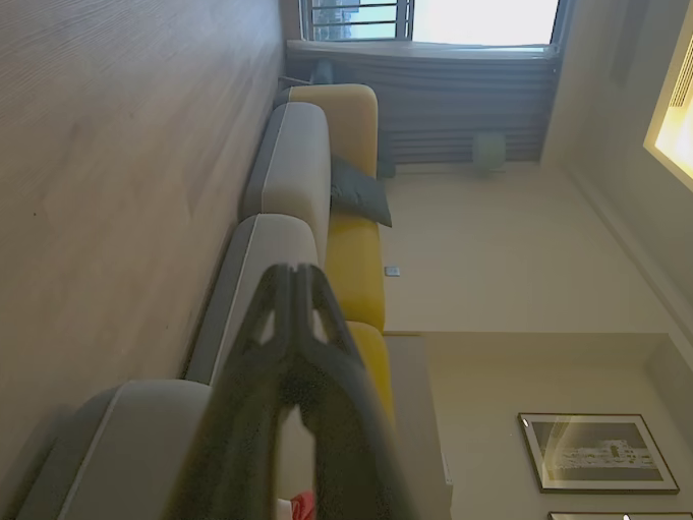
Prompt: Which has the larger distance to the camera, the surface at (x=465, y=126) or the surface at (x=542, y=503)?
Response: surface at (x=465, y=126)

Prompt: Tell me how far into the scene the surface at (x=274, y=179) sits, measured from the camera. (Unit: m) Just the number.
Response: 2.18

Prompt: Of the surface at (x=526, y=426) and the surface at (x=30, y=472), which sits deeper in the scene?
Response: surface at (x=526, y=426)

Prompt: Can you tell how far the surface at (x=503, y=141) is from the camera? (Unit: m) Just the number.
Response: 4.16

Prompt: Estimate how far the surface at (x=503, y=141) lies from the surface at (x=30, y=472) in the physical scene. (Unit: m) Just the number.
Response: 4.07

